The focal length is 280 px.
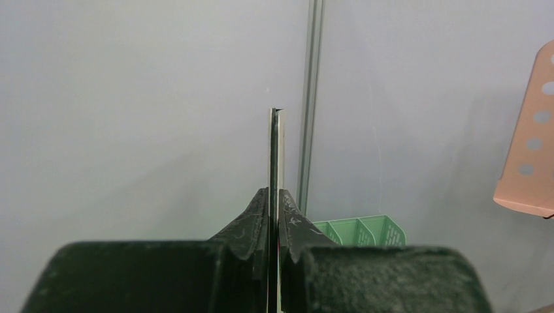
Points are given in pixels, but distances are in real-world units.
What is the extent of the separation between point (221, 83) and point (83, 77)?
10.15 inches

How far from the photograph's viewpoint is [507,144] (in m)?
0.63

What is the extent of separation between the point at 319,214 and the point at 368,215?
0.511ft

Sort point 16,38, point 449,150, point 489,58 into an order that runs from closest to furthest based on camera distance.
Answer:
point 16,38 < point 489,58 < point 449,150

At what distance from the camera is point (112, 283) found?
3.1 cm

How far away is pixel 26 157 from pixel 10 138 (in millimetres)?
39

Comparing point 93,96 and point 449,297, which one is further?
point 93,96

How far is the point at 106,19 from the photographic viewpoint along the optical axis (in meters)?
0.49

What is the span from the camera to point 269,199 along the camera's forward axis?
12.5 cm

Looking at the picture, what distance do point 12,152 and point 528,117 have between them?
0.87m

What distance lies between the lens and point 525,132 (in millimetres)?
444

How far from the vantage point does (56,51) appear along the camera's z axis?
0.48 m

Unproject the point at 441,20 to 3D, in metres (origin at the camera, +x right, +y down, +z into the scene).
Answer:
(0.359, -0.307, 0.612)

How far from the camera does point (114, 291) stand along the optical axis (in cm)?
3.0

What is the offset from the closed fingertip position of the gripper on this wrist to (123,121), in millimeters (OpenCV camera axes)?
(-304, -94, 401)

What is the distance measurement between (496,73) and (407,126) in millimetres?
207

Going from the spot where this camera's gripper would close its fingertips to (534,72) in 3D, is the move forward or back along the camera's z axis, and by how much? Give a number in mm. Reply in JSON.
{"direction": "forward", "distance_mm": 279}

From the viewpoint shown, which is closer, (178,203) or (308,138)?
(178,203)

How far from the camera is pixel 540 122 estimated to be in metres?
0.43

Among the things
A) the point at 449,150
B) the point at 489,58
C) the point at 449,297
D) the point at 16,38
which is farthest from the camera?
the point at 449,150

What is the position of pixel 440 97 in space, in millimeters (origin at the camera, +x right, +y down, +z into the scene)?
(383, -147, 658)

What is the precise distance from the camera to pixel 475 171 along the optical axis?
0.67 m

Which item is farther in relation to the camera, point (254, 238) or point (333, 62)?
point (333, 62)

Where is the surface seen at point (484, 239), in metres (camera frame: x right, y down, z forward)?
(0.530, 0.207, 0.715)

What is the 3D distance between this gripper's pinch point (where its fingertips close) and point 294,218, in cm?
5.1

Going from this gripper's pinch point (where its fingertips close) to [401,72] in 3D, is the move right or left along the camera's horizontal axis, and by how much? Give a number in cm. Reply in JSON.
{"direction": "right", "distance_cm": 30.0}

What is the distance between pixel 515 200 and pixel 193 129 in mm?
618
